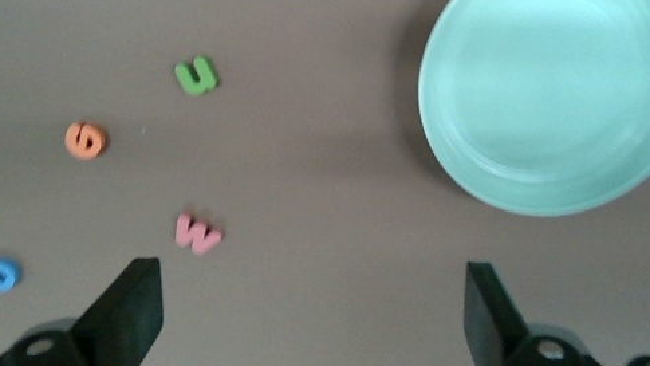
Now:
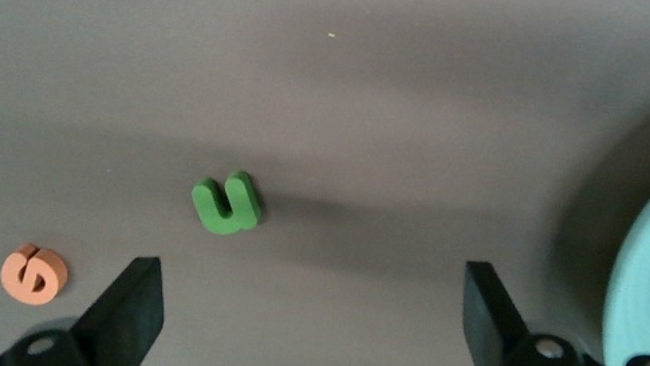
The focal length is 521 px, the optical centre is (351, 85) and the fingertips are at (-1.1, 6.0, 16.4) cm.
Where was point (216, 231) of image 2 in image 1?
[192, 92]
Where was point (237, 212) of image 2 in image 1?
[203, 77]
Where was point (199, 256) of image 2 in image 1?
[184, 112]
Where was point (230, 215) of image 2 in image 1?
[199, 80]
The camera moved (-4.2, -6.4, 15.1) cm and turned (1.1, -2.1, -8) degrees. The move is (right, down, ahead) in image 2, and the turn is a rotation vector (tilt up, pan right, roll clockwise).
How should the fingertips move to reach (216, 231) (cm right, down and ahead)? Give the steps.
Same point in image 1: (192, 92)
Lens distortion: small
Corrected for the turn = (192, 92) rotated by (-1.1, 2.1, 8) degrees = (212, 81)
Disparity in y = 81 - 231 = -150 px
Pixels from centre = 81 - 85 = -4 px
Depth = (focal length × move down - pixels from centre × move ahead) / disparity = (521 × (-6.4) - (-4) × 15.1) / (-150) = (-3334.4 - (-60.4)) / (-150) = -3274 / (-150) = 21.8 cm
Right of the camera = (x - centre x) × depth / focal length = (216 - 351) × 21.8 / 521 = -5.6 cm
Down from the camera = (y - centre y) × depth / focal length = (231 - 85) × 21.8 / 521 = 6.1 cm
Offset = (right, down, depth) - fingertips = (-5.6, 6.1, 21.8) - (-1.1, 6.0, 16.4) = (-4.5, 0.1, 5.4) cm
Between the fingers? no
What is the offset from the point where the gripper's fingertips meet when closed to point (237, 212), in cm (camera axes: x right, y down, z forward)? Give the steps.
Same point in image 1: (203, 77)
Lens distortion: small
Corrected for the turn = (203, 77) rotated by (-1.1, 2.1, 8) degrees = (225, 68)
Disparity in y = 68 - 212 = -144 px
Pixels from centre = 68 - 85 = -17 px
Depth = (focal length × move down - pixels from centre × move ahead) / disparity = (521 × (-6.4) - (-17) × 15.1) / (-144) = (-3334.4 - (-256.7)) / (-144) = -3077.7 / (-144) = 21.4 cm
Right of the camera = (x - centre x) × depth / focal length = (237 - 351) × 21.4 / 521 = -4.7 cm
Down from the camera = (y - centre y) × depth / focal length = (212 - 85) × 21.4 / 521 = 5.2 cm
Offset = (right, down, depth) - fingertips = (-4.7, 5.2, 21.4) - (-1.1, 6.0, 16.4) = (-3.6, -0.8, 5.0) cm
Between the fingers? no
